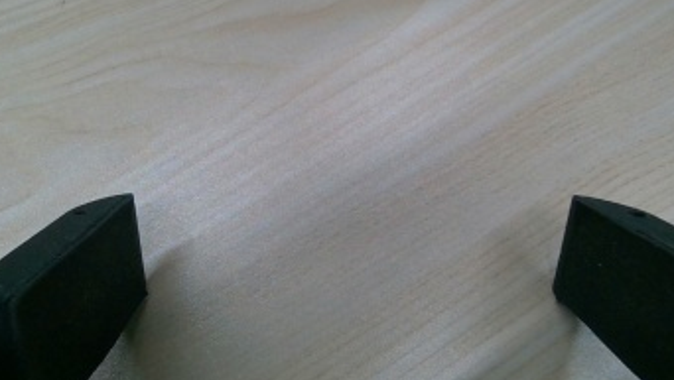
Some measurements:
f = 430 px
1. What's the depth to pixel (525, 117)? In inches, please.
6.2
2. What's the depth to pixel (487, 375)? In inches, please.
4.6
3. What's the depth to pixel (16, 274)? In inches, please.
2.4
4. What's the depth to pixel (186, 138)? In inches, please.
5.7
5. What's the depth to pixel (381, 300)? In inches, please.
4.9
